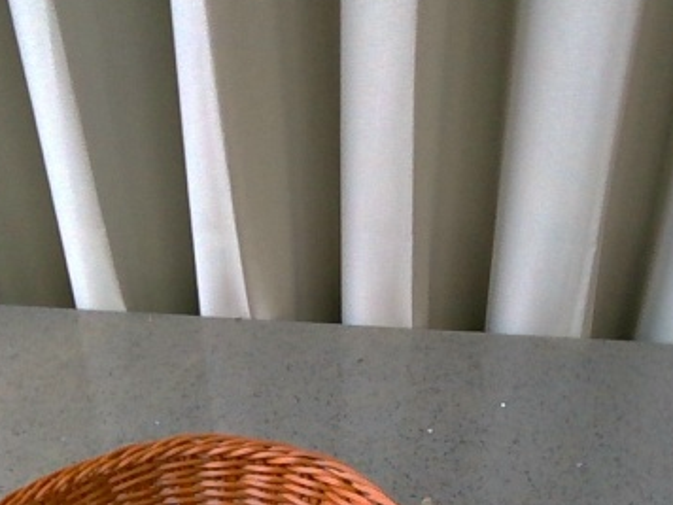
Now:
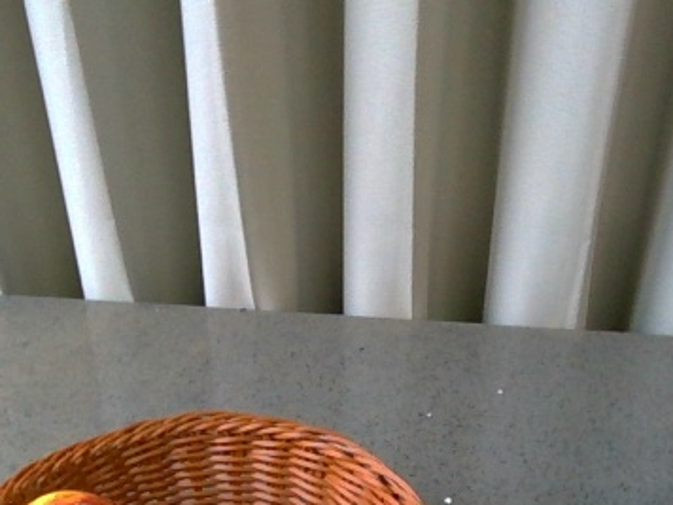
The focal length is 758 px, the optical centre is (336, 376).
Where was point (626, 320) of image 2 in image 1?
[633, 326]
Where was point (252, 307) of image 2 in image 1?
[247, 316]
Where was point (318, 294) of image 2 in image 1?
[316, 299]
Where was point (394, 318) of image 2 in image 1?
[393, 327]
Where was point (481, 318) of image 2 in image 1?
[483, 326]
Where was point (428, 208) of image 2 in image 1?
[428, 215]
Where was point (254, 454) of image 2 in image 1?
[247, 480]
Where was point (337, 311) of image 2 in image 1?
[335, 319]
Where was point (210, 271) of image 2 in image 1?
[204, 278]
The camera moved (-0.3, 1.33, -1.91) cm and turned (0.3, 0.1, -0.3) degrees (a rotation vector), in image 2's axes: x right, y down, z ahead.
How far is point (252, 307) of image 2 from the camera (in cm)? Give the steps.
Match in image 1: (247, 316)
Lens distortion: small
Corrected for the turn = (247, 316) rotated by (-0.3, -0.1, 0.3) degrees = (246, 320)
Parallax in y = 320 - 307 = 13 px
Pixels from centre = 320 - 376 = -56 px
Depth = (focal length * move down - pixels from centre * move ahead) / parallax = (758 * 1.33 - (-56) * (-1.91)) / 13 = (1008.14 - 106.96) / 13 = 901.18 / 13 = 69.3 cm
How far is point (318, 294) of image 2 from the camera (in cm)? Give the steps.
Match in image 1: (316, 299)
Lens distortion: small
Corrected for the turn = (316, 299) rotated by (-0.3, -0.1, 0.3) degrees = (315, 303)
Parallax in y = 303 - 294 = 9 px, too small to triangulate
Depth by eye ≈ 71.6 cm
